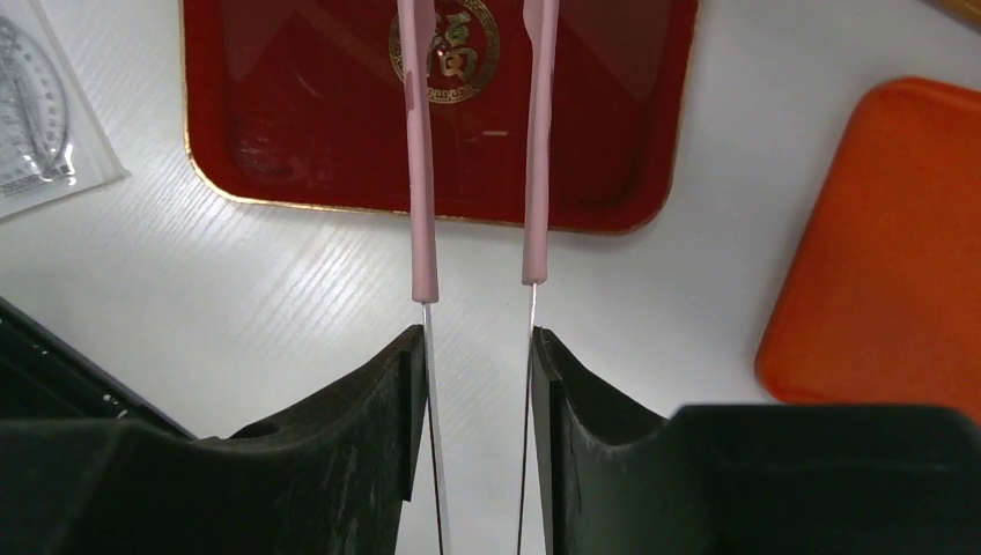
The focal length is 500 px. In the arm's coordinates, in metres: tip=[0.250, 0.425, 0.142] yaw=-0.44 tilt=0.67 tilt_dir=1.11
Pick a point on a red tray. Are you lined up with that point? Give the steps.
Red tray: at (290, 60)
Going straight down, the gripper lands at: (487, 261)
Error right in the picture ≈ -0.098 m
Error up in the picture ≈ 0.104 m
Picture right, in the arm's axes = (cos(yaw), sin(yaw)) = (cos(-0.44), sin(-0.44)) = (0.905, -0.426)
Picture up, in the arm's axes = (-sin(yaw), cos(yaw)) = (0.426, 0.905)
Move = error right * picture right + error up * picture up = -0.098 * (0.905, -0.426) + 0.104 * (0.426, 0.905) = (-0.044, 0.136) m
Target = tip + move = (0.250, 0.425) + (-0.044, 0.136) = (0.206, 0.561) m
Distance to move = sqrt((-0.044)^2 + 0.136^2) = 0.143 m
Lined up (within 0.02 m)? 0.143 >= 0.02, so no
